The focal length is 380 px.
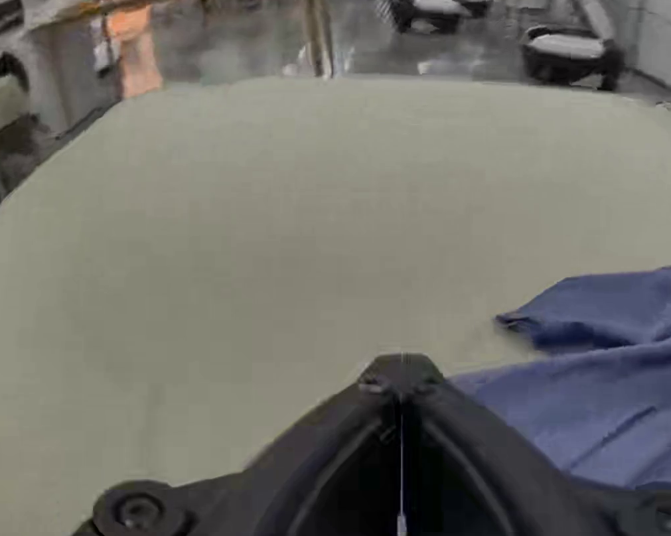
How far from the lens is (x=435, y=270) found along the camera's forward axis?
40.6 cm

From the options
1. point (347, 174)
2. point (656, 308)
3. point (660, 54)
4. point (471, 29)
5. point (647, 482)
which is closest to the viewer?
point (647, 482)

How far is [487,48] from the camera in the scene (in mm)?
2636

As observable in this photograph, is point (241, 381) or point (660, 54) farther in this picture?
point (660, 54)

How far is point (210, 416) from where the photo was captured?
1.032 feet

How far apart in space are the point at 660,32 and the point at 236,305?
3.435m

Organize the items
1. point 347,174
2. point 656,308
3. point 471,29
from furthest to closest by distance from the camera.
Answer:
1. point 471,29
2. point 347,174
3. point 656,308

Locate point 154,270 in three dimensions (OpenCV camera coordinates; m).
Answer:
(-0.227, 0.011, 0.448)

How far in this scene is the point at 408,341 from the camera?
34.8 cm

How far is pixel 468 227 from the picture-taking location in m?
0.449

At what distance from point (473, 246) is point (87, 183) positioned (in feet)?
2.257

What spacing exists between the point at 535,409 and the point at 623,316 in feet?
0.510

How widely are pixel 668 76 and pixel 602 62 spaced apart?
92.5cm

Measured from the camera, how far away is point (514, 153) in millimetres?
568

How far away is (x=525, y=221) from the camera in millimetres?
444

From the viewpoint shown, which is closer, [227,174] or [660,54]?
[227,174]

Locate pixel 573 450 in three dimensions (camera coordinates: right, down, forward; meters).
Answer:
(0.178, 0.156, 0.242)

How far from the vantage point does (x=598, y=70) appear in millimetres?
1721

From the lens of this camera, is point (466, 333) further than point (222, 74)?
No

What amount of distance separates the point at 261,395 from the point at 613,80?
2.655 m

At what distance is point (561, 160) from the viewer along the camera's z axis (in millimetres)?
541

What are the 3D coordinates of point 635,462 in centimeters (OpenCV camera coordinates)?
(22.8, 17.6, 21.8)

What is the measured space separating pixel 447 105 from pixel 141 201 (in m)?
0.636
